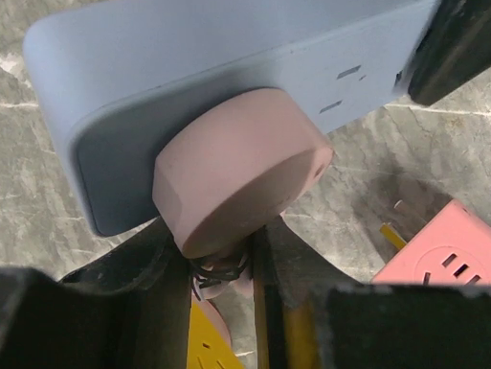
The gap between the jaw tips and the red plastic cube adapter at pixel 458,253 is about 4.5 in.
